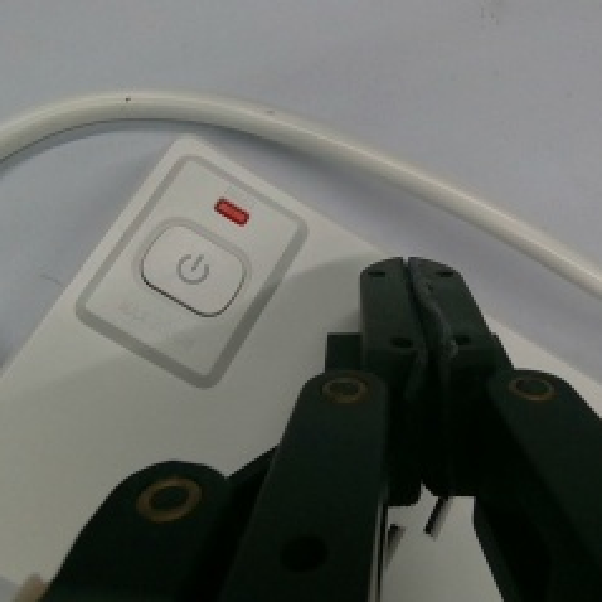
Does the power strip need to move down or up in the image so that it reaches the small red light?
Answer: Up.
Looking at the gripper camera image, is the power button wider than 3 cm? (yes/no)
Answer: No.
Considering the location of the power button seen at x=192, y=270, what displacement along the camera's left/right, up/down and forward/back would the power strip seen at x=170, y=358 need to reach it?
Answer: Right 0.3 cm, up 1.6 cm and forward 0.3 cm.
